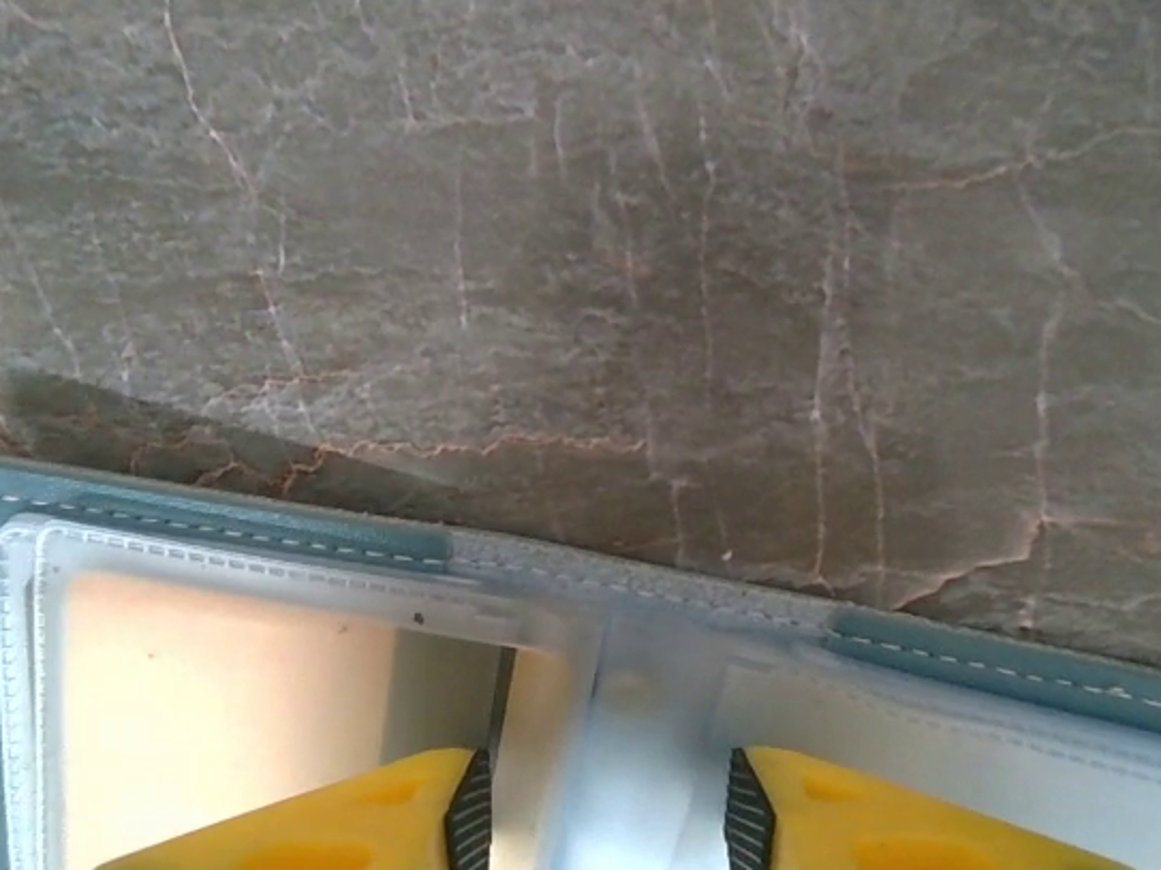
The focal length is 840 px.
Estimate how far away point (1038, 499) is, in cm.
8.5
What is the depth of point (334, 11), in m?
0.079
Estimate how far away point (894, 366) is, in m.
0.083
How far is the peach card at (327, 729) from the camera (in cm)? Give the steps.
True span: about 5.1 cm
Edges: (63, 729), (484, 729)
Apparent span = 484 - 63 = 421 px
Depth = focal length * true span / apparent span = 840 * 5.1 / 421 = 10.2 cm
